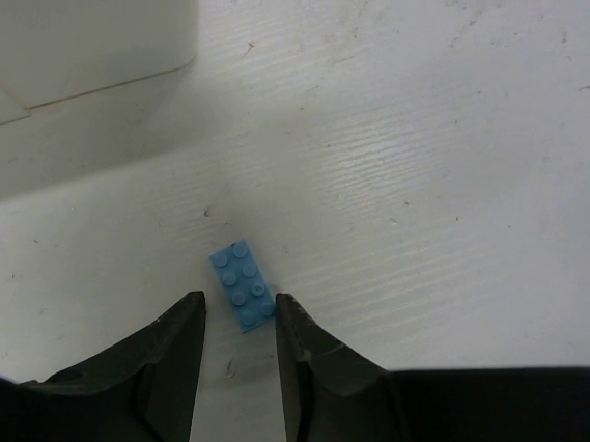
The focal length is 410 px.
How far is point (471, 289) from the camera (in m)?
0.158
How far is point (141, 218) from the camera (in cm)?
15.8
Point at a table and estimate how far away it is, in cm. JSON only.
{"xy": [424, 208], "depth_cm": 16.1}
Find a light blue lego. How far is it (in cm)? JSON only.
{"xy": [244, 287], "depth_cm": 15.5}
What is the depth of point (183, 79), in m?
0.164
